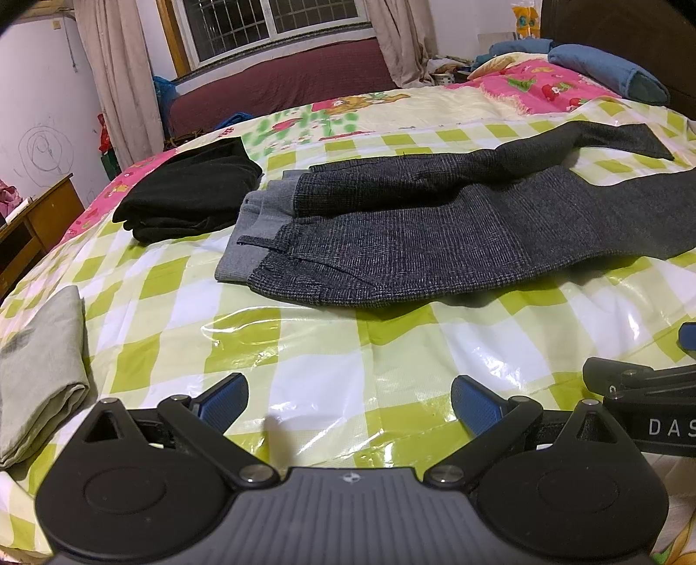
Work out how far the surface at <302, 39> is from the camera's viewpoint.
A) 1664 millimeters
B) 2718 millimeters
A) 1664 millimeters
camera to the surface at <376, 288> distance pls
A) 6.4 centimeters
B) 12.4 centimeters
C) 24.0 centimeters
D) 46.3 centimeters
C) 24.0 centimeters
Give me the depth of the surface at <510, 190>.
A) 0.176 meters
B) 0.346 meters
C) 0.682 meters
B) 0.346 meters
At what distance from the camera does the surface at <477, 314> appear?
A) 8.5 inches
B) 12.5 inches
A) 8.5 inches
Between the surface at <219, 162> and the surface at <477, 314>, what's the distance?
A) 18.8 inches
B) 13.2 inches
A) 18.8 inches
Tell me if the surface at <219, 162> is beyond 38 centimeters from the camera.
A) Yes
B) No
A) Yes
